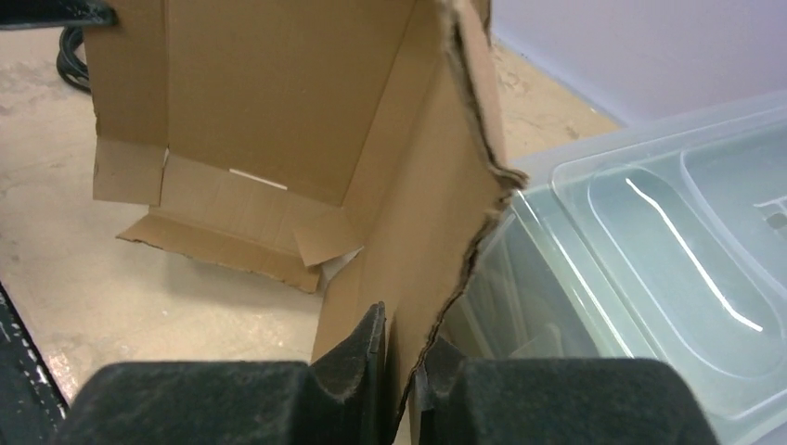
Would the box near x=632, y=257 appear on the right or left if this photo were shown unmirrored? Right
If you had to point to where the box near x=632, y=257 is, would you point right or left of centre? Right
